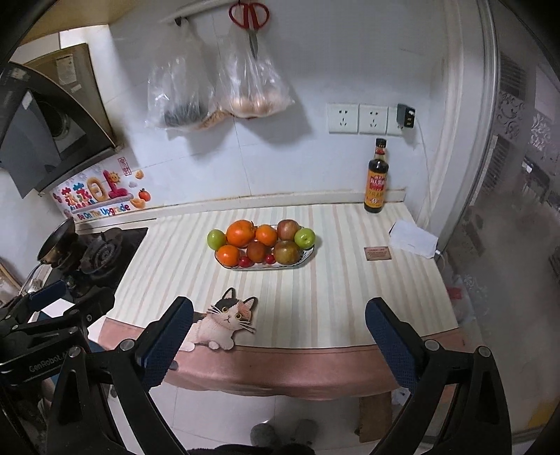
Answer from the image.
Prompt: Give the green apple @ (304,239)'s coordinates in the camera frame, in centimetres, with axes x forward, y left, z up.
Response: [53.0, -6.3, -0.3]

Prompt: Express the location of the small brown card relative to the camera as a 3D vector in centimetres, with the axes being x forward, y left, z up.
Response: [54.6, -25.9, -4.3]

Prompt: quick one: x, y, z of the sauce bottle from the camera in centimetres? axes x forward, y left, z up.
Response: [55.1, -28.5, 20.0]

